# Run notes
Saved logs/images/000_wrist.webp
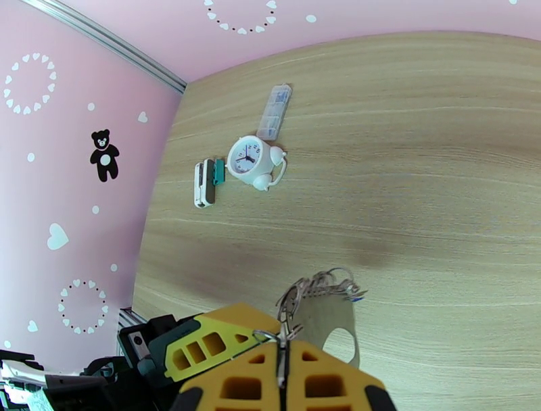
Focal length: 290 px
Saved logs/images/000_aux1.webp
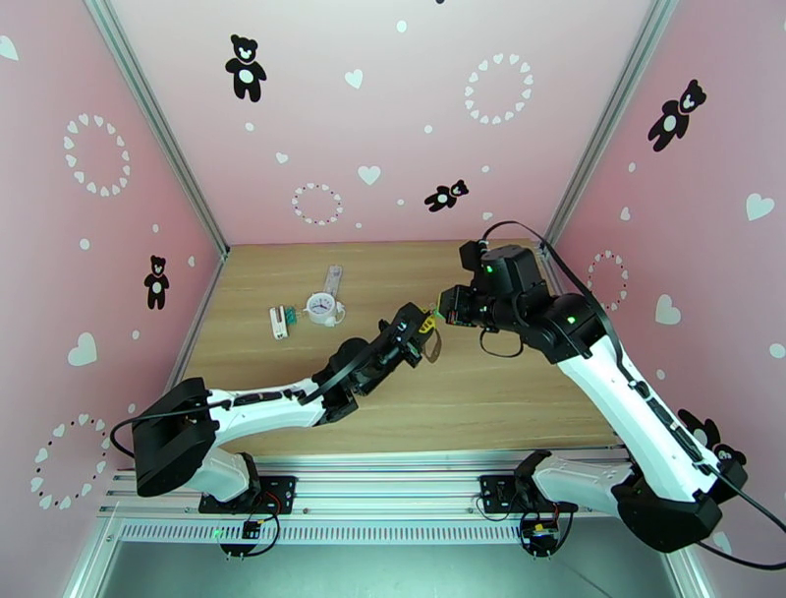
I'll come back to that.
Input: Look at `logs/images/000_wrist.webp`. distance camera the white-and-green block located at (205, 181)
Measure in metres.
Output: 0.582
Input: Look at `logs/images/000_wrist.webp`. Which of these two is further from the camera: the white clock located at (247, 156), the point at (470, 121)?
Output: white clock located at (247, 156)
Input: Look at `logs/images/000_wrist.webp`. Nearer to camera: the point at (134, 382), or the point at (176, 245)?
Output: point at (134, 382)
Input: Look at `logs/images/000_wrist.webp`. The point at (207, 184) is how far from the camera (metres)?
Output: 0.582
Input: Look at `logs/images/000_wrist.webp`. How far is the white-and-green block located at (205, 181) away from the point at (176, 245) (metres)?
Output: 0.170
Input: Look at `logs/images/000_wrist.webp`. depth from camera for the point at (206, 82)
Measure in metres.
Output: 0.745
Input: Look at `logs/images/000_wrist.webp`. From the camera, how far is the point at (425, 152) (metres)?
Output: 0.387
